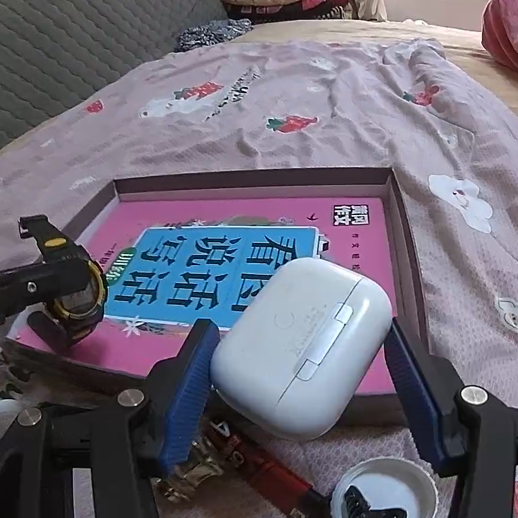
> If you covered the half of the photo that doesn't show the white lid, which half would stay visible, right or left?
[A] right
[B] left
[A] right
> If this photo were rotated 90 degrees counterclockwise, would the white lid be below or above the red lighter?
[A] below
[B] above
[B] above
